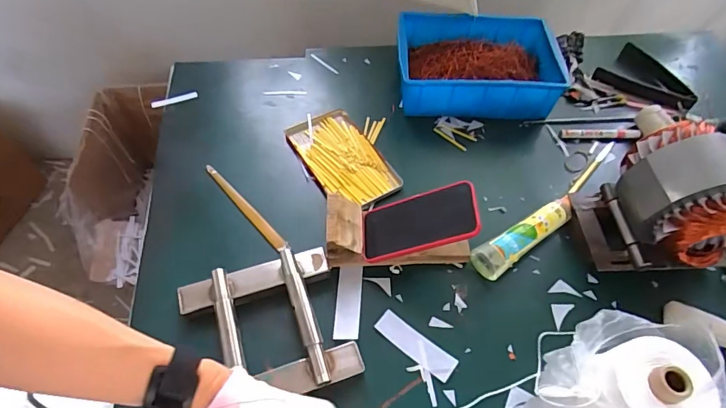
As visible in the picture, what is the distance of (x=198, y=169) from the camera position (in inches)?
27.50

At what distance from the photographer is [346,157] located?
72.2 cm

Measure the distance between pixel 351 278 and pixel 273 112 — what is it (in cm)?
34.8

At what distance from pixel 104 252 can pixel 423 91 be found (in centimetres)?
87.6

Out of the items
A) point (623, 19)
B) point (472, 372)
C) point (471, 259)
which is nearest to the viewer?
point (472, 372)

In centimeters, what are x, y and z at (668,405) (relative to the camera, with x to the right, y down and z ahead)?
(26.3, 17.4, 37.9)

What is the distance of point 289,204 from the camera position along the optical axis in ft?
2.263

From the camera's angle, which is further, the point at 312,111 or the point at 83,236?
the point at 83,236

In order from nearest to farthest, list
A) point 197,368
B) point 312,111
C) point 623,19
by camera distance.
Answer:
point 197,368, point 312,111, point 623,19

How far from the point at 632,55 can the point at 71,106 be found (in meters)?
1.528

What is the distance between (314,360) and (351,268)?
0.148 meters

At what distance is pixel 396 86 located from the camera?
822mm

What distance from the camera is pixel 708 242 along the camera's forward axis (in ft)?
1.881

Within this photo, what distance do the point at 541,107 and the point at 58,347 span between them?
2.478 ft

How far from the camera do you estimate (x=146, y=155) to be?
53.02 inches

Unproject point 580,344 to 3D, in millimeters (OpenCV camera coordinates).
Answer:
(222, 144, 449)

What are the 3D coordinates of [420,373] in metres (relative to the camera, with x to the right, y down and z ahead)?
(0.071, 0.209, 0.544)

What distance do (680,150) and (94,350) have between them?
2.068 feet

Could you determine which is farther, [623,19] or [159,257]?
[623,19]

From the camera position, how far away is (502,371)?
54.7 cm

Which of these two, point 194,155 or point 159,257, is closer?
point 159,257

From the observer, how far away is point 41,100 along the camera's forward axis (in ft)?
4.439

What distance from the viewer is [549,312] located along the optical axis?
59.6 cm
